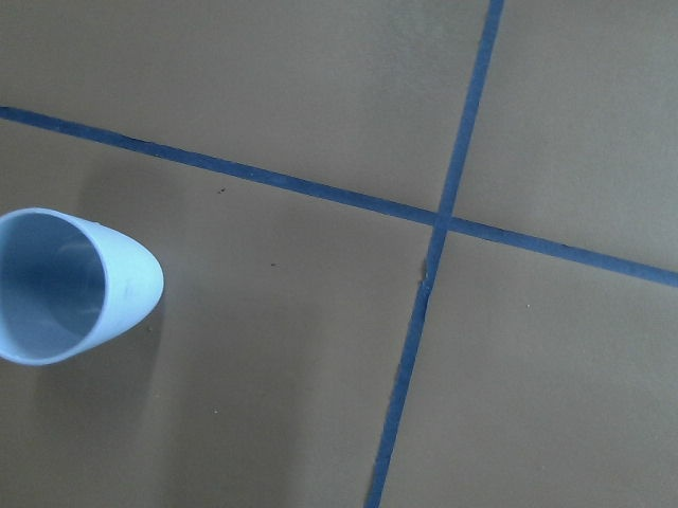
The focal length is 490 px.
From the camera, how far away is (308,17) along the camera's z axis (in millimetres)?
357

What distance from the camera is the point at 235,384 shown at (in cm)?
34.8

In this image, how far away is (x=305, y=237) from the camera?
35.1 centimetres

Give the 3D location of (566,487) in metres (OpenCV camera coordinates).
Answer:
(0.158, 0.165, 0.342)

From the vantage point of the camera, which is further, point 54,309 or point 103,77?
point 103,77

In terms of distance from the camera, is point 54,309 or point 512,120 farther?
point 512,120

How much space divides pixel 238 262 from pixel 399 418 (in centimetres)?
15.9

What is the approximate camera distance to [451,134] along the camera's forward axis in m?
0.352

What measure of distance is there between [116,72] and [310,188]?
6.59 inches

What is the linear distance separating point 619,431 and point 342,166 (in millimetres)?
270

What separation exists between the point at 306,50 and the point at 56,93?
0.186 m

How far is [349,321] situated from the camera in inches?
13.72

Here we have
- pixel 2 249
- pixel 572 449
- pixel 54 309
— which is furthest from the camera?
pixel 572 449

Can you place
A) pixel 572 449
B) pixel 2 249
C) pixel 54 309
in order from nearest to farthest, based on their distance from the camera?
1. pixel 2 249
2. pixel 54 309
3. pixel 572 449

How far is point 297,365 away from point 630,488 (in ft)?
0.817

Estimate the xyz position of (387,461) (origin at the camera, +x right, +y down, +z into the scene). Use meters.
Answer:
(0.033, 0.148, 0.345)

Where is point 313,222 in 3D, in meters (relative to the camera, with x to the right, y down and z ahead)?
(-0.020, -0.021, 0.351)

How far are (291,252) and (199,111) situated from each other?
0.403 ft

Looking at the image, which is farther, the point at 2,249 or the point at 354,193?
the point at 354,193

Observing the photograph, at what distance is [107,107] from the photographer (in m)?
0.357

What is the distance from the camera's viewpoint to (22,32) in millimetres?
361

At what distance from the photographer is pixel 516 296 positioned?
347 millimetres

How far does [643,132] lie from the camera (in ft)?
1.147
